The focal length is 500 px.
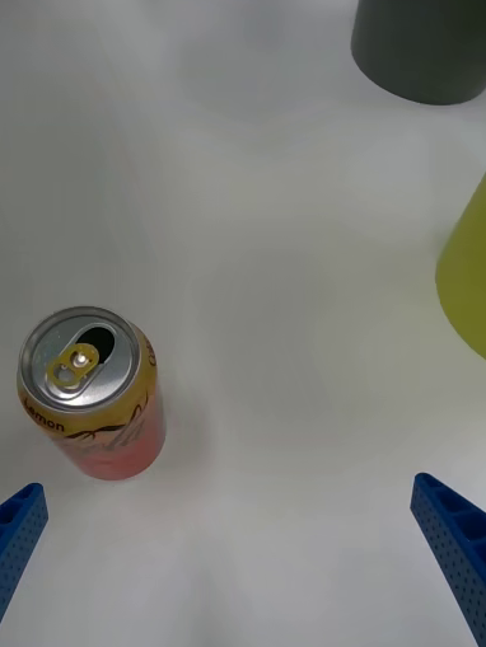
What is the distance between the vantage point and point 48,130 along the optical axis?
46.1 cm

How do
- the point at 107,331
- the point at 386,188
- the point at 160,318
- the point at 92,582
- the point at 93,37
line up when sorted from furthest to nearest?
1. the point at 93,37
2. the point at 386,188
3. the point at 160,318
4. the point at 92,582
5. the point at 107,331

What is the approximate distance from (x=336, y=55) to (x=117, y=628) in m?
0.590

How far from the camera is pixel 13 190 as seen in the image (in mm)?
421

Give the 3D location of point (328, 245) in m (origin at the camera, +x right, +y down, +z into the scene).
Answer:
(0.074, -0.066, 0.436)

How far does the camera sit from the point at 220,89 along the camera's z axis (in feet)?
1.706

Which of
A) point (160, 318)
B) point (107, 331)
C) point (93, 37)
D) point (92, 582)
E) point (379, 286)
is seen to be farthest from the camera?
point (93, 37)

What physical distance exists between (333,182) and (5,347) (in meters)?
0.319

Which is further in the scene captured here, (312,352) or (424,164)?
(424,164)

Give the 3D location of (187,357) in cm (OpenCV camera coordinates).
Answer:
(-4.0, 2.5, 36.4)

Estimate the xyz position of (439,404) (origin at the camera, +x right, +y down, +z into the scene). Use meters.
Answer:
(0.146, 0.061, 0.370)

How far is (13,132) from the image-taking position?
1.487 ft

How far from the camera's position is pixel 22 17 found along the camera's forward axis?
53.8 cm

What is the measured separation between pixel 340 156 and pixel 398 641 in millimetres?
406

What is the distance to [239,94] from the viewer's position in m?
0.521

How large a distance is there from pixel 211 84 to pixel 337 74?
142mm

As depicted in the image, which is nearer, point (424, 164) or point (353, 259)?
point (353, 259)

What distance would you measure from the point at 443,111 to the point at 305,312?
305 mm

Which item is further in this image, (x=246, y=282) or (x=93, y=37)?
(x=93, y=37)

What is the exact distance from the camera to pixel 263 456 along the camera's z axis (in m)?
0.336

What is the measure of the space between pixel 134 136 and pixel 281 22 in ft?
0.859

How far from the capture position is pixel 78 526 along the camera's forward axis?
29.7cm

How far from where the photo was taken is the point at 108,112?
0.482m
